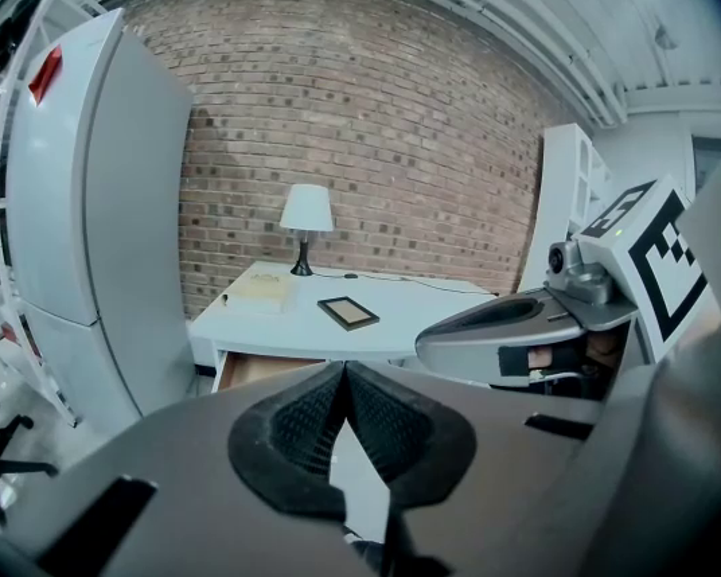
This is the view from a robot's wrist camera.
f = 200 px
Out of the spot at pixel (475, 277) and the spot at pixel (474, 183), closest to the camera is the spot at pixel (474, 183).
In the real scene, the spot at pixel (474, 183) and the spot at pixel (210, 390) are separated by 191.0 cm, point to point.
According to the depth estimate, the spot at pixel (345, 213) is 91.7 cm from the camera.
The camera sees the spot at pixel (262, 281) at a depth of 56.6 cm.
